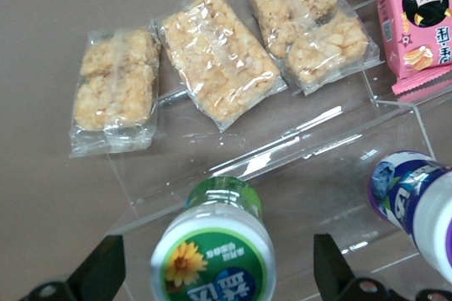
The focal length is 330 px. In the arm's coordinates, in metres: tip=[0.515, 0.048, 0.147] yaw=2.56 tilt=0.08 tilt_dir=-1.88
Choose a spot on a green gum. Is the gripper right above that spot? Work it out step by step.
Green gum: pixel (217, 266)
Spot straight below the gripper: (221, 237)
Error right in the image ~ 0.000 m
Error up in the image ~ -0.004 m
Image right, in the arm's axes = (cos(yaw), sin(yaw)) = (cos(2.56), sin(2.56)) = (-0.836, 0.549)
Image up, in the arm's axes = (-sin(yaw), cos(yaw)) = (-0.549, -0.836)
Move = error right * image right + error up * image up = 0.000 * (-0.836, 0.549) + (-0.004) * (-0.549, -0.836) = (0.002, 0.003) m
New position = tip + move = (0.515, 0.048) + (0.002, 0.003) = (0.517, 0.051) m
Length of the move = sqrt(0.002**2 + 0.003**2) = 0.004 m
Lined up (within 0.02 m)? 0.004 < 0.02, so yes
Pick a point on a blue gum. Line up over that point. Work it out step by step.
Blue gum: pixel (449, 223)
Spot straight below the gripper: (221, 237)
Error right in the image ~ 0.099 m
Error up in the image ~ 0.011 m
Image right, in the arm's axes = (cos(yaw), sin(yaw)) = (cos(2.56), sin(2.56)) = (-0.836, 0.549)
Image up, in the arm's axes = (-sin(yaw), cos(yaw)) = (-0.549, -0.836)
Move = error right * image right + error up * image up = 0.099 * (-0.836, 0.549) + 0.011 * (-0.549, -0.836) = (-0.089, 0.045) m
New position = tip + move = (0.515, 0.048) + (-0.089, 0.045) = (0.426, 0.093) m
Length of the move = sqrt((-0.089)**2 + 0.045**2) = 0.100 m
Lined up to begin with (within 0.02 m)? 0.100 >= 0.02, so no
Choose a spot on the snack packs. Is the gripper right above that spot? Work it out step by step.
Snack packs: pixel (214, 55)
Spot straight below the gripper: (221, 237)
Error right in the image ~ -0.014 m
Error up in the image ~ 0.107 m
Image right, in the arm's axes = (cos(yaw), sin(yaw)) = (cos(2.56), sin(2.56)) = (-0.836, 0.549)
Image up, in the arm's axes = (-sin(yaw), cos(yaw)) = (-0.549, -0.836)
Move = error right * image right + error up * image up = -0.014 * (-0.836, 0.549) + 0.107 * (-0.549, -0.836) = (-0.047, -0.097) m
New position = tip + move = (0.515, 0.048) + (-0.047, -0.097) = (0.468, -0.049) m
Length of the move = sqrt((-0.047)**2 + (-0.097)**2) = 0.108 m
Lined up (within 0.02 m)? 0.108 >= 0.02, so no
